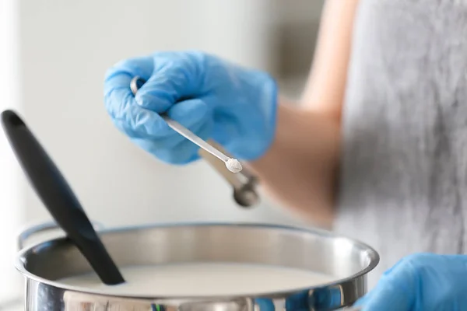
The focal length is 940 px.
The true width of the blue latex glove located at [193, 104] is 9.0 centimetres.
